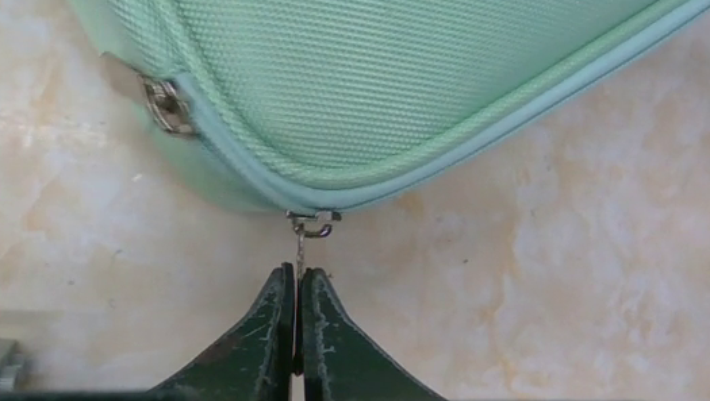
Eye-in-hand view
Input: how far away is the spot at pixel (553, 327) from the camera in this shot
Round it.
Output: 27 cm.
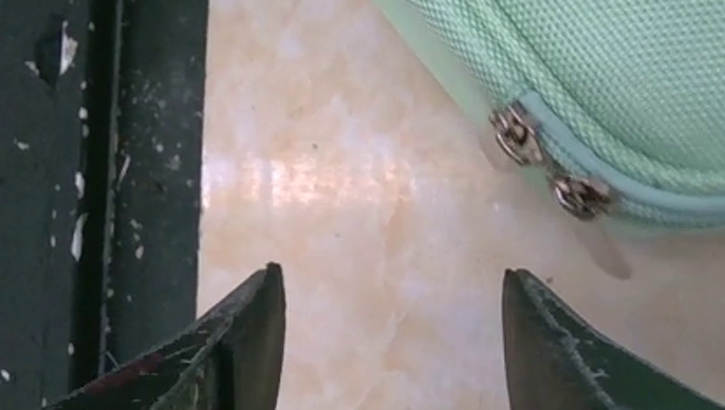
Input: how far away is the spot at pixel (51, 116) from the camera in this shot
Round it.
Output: 26 cm.
